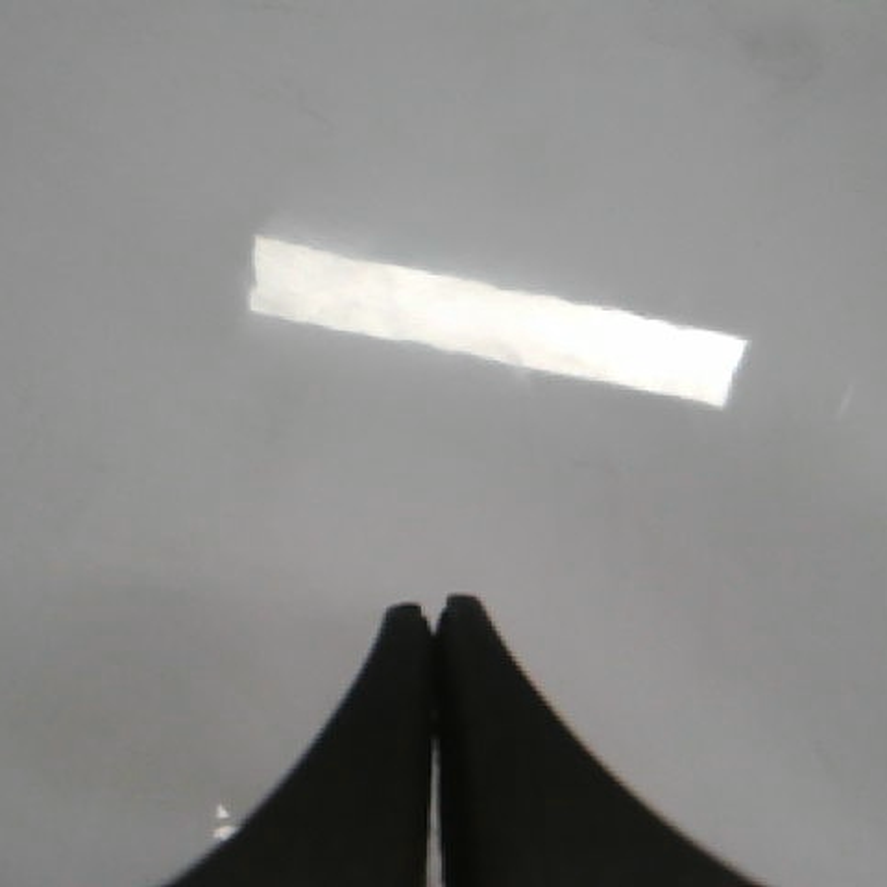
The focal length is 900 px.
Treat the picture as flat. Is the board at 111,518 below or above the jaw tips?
above
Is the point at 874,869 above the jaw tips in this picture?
no
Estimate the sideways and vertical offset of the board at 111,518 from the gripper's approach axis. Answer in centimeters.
left by 7.5, down by 2.5
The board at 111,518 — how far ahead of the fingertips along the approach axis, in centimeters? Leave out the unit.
9.5
